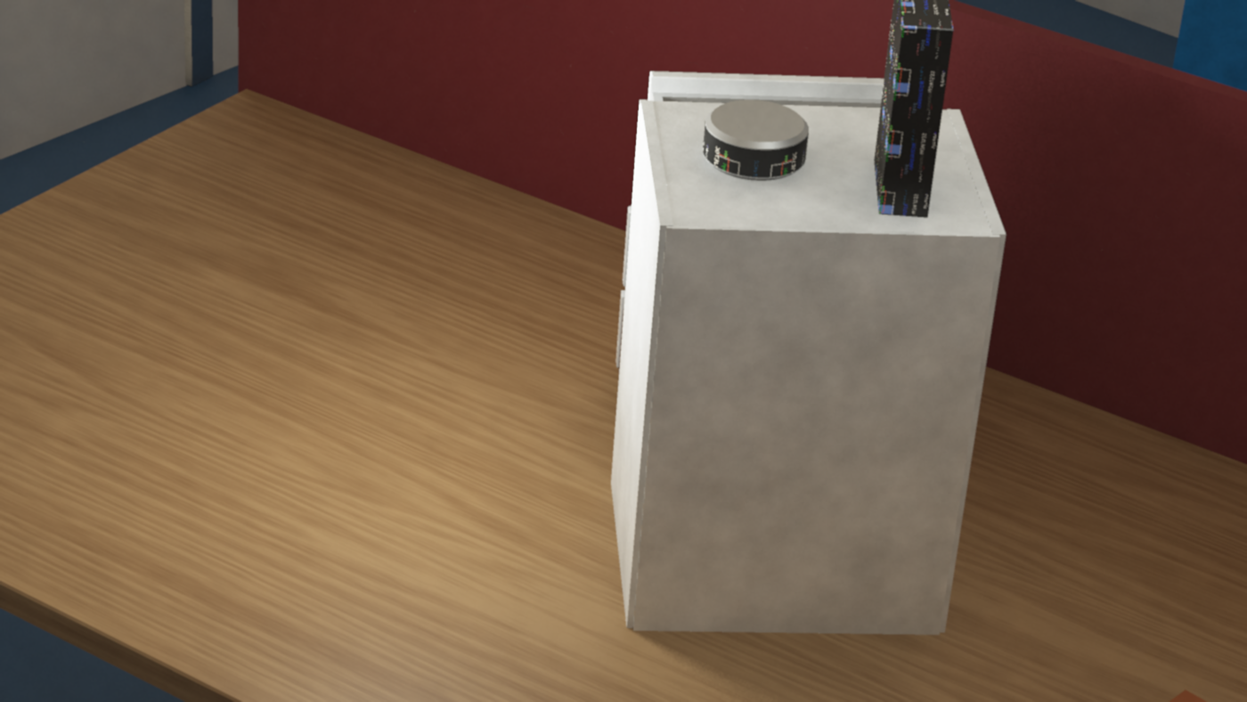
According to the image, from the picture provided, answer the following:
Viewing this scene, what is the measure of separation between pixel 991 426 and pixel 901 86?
621 millimetres

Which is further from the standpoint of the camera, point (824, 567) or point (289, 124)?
point (289, 124)

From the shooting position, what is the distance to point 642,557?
238.3 cm

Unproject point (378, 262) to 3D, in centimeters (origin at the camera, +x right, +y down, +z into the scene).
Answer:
(-25.3, -9.2, 293.9)

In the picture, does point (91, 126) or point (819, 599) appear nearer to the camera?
point (819, 599)

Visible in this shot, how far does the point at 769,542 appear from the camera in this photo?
2.384 metres

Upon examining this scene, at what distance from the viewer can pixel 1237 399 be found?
269.0 cm

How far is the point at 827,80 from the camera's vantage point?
2.500m

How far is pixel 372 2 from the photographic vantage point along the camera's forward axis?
3.101m

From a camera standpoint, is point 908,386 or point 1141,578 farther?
point 1141,578

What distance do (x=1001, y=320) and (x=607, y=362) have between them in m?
0.393

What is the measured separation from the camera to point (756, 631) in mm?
2432

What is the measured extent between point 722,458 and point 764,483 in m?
0.044

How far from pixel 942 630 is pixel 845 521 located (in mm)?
150

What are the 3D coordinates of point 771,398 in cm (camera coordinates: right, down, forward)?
(12.1, 3.9, 231.0)

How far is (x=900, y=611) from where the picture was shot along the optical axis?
2.431 metres

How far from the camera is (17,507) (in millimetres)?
2519
